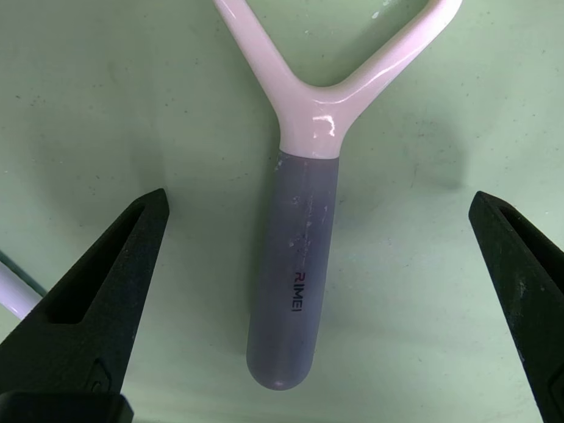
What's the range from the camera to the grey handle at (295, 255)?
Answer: Roughly 10.9 cm
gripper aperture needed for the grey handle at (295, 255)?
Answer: Roughly 1.9 cm
